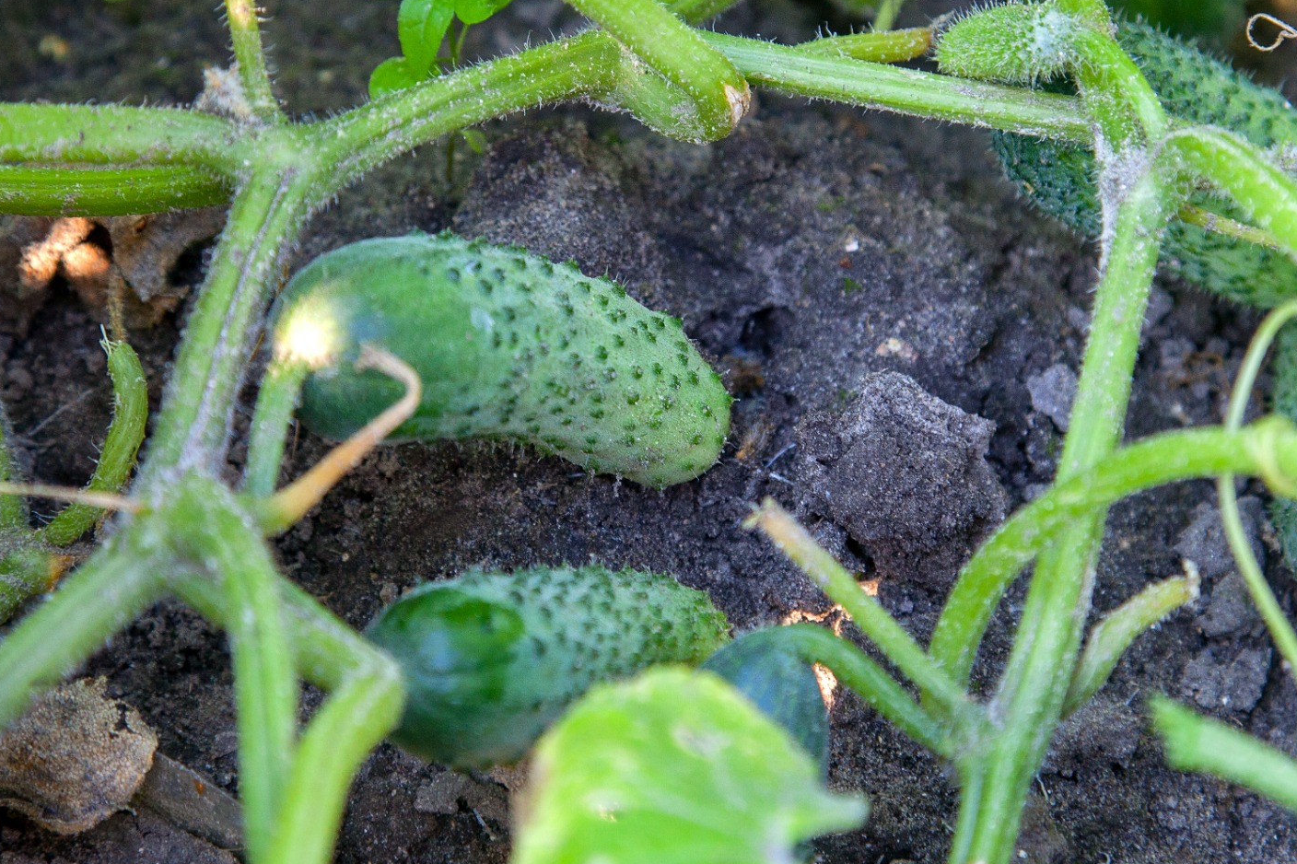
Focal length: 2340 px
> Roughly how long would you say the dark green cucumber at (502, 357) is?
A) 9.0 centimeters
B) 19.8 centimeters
A) 9.0 centimeters
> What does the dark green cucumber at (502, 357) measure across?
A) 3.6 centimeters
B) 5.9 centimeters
A) 3.6 centimeters
